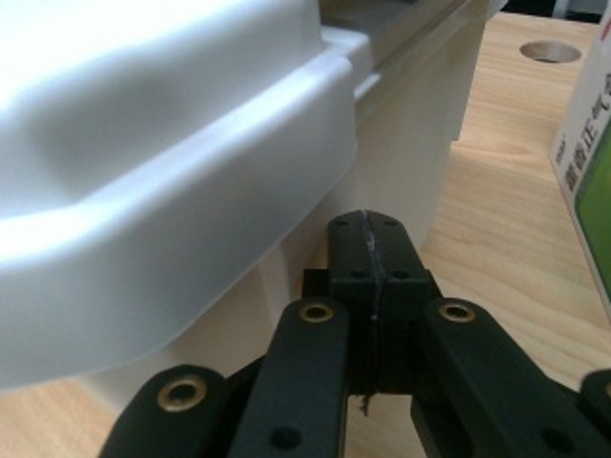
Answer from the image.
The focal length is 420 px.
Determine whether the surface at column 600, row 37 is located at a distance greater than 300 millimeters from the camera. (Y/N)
N.
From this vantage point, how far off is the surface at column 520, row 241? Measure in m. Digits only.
0.206
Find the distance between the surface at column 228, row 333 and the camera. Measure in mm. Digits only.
82
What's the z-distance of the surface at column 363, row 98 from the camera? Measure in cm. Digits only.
8.8
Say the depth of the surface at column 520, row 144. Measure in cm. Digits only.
26.4
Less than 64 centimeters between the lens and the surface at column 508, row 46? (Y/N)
Y.
